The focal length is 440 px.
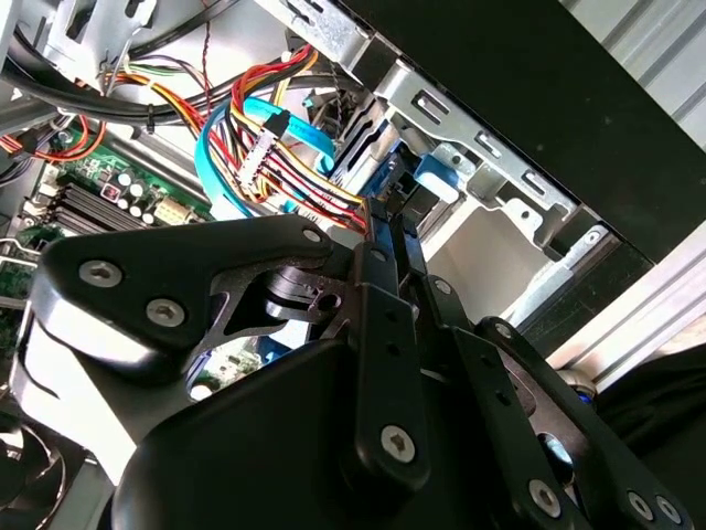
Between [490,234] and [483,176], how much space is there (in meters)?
0.090

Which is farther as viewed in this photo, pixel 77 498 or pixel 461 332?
pixel 77 498

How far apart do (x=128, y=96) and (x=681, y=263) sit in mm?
454

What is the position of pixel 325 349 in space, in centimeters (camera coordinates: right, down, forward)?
(-0.5, 1.7, 8.7)

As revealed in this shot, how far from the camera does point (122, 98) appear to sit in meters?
0.288

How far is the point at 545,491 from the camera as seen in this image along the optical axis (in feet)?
0.219

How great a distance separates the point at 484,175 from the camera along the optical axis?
0.169 metres

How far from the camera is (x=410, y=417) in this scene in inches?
2.76

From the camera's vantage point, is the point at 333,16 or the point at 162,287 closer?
the point at 162,287

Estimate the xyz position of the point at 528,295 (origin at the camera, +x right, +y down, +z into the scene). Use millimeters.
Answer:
(71, 13, 174)

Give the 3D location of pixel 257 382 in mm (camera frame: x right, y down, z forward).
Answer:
(-16, 20, 73)

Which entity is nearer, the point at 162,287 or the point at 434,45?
the point at 162,287

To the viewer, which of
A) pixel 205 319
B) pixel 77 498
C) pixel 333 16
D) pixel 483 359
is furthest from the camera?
pixel 77 498

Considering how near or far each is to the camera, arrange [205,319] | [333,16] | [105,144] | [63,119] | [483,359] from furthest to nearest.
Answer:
[105,144]
[63,119]
[333,16]
[483,359]
[205,319]

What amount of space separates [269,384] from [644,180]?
0.142 metres

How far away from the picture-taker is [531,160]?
0.461 feet

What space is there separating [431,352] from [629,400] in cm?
65.6

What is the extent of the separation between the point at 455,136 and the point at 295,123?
8.3cm

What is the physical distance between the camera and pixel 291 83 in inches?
8.71

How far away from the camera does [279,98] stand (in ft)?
0.740

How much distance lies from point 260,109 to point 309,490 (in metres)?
0.162

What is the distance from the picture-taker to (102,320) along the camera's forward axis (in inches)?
2.55

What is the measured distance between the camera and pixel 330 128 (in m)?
0.269
